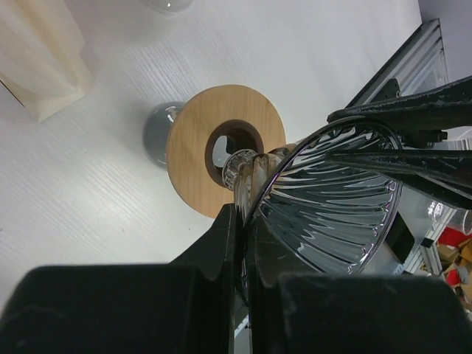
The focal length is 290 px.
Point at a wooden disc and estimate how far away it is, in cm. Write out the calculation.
Location: (226, 110)
Opposite edges: (175, 190), (262, 94)
Apparent span = √((262 − 175)² + (190 − 94)²) = 130 px
True span ≈ 11.4 cm
Distance from the camera = focal length × true span / apparent span = 290 × 11.4 / 130 = 25.4 cm
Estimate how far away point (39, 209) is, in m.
0.30
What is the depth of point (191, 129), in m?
0.23
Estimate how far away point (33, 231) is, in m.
0.30
